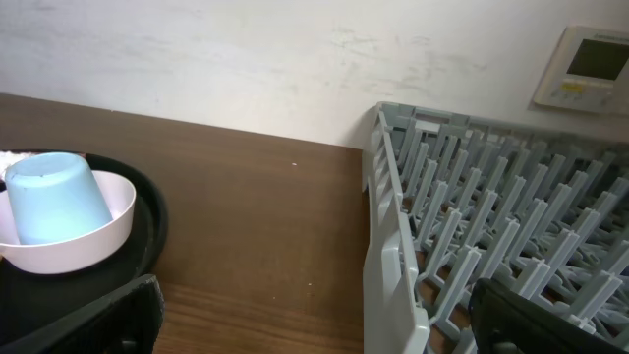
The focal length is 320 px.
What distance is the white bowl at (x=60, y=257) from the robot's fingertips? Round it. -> 11 inches
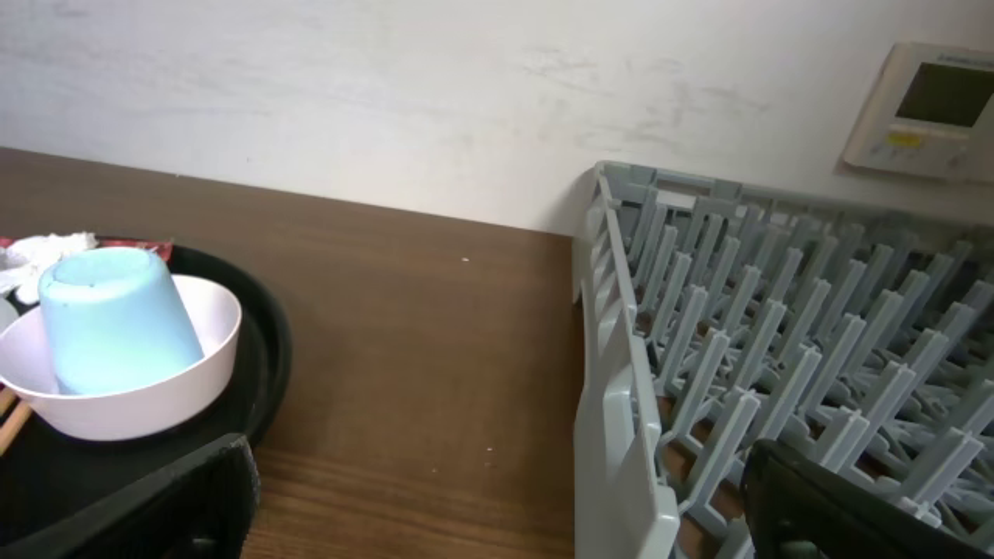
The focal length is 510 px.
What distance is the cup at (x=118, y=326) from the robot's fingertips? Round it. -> 10 inches
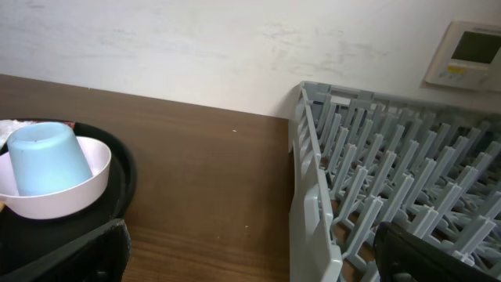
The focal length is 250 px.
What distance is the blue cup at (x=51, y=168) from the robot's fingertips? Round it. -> 10 inches
